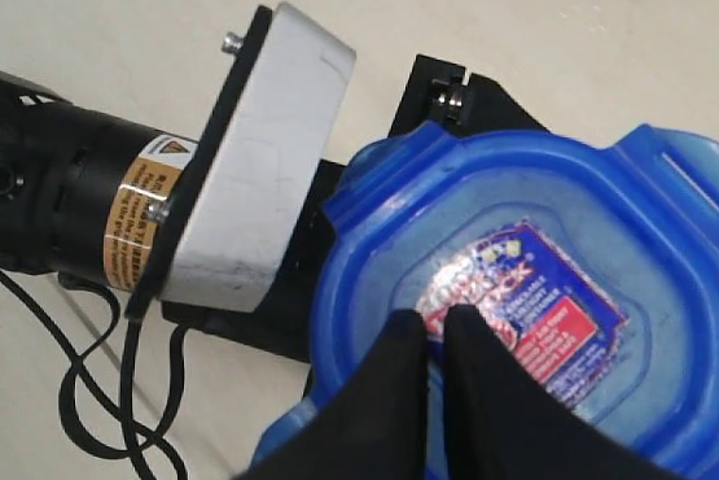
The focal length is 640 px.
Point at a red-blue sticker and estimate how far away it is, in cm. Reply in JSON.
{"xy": [557, 322], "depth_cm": 13.4}
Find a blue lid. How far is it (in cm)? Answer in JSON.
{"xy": [588, 253], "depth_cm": 13.9}
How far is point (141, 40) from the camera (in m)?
0.370
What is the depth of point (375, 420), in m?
0.076
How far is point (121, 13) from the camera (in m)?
0.376
